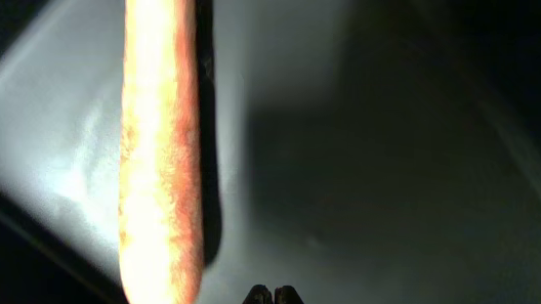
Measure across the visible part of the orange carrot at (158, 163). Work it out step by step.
True size ≈ 2.4 cm
Endpoints: (120, 163), (200, 163)
Size in pixels = 200 - 120 = 80 px
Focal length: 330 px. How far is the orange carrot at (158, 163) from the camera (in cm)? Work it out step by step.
Depth = focal length × true size / size in pixels = 330 × 2.4 / 80 = 9.9 cm
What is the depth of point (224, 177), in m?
0.126
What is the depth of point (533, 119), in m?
0.122
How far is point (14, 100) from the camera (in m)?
0.114
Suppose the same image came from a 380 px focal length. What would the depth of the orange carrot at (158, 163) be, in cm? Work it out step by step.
Depth = focal length × true size / size in pixels = 380 × 2.4 / 80 = 11.4 cm
